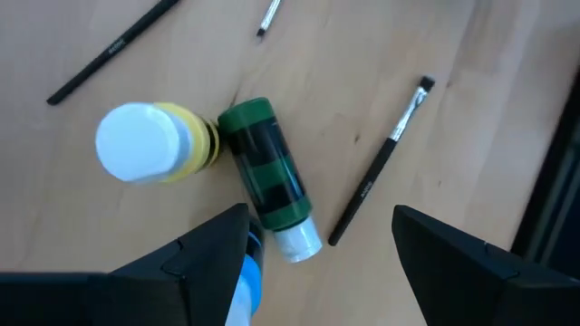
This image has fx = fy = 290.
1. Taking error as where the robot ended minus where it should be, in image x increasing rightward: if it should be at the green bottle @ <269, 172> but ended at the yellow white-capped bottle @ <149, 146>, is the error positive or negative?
negative
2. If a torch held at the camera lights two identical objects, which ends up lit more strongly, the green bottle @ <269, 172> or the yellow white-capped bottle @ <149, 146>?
the yellow white-capped bottle
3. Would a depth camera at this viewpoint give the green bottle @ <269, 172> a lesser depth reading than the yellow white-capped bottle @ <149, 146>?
no
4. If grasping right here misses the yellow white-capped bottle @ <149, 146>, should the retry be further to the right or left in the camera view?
left
